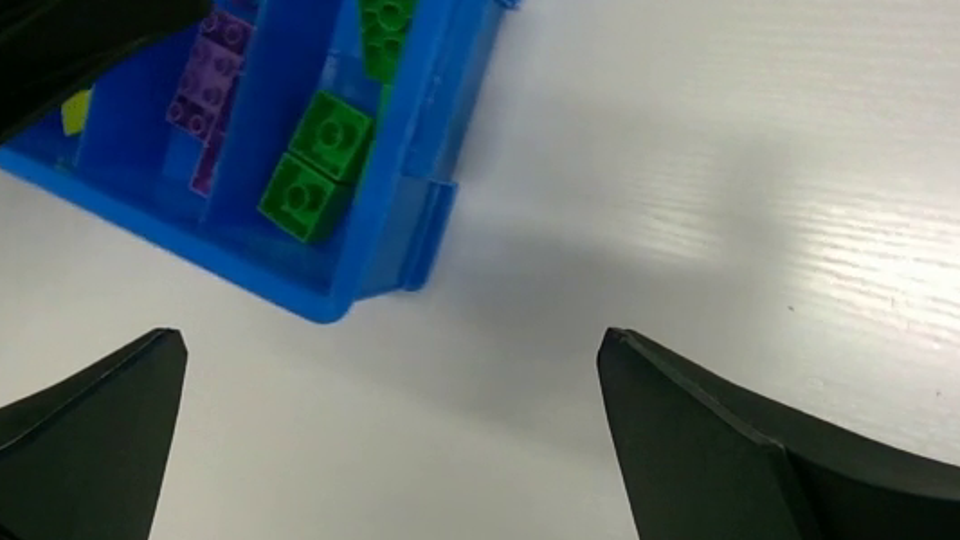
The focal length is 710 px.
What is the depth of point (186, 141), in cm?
38.4
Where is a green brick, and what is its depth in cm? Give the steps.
Position in the image: (332, 135)
Endpoints: (319, 170), (350, 107)
Apparent size = sqrt((350 - 319)**2 + (170 - 107)**2) = 70 px
Real size ~ 3.2 cm
Distance = focal length * real size / apparent size = 710 * 3.2 / 70 = 32.5 cm
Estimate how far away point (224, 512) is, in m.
0.387
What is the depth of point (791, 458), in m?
0.081
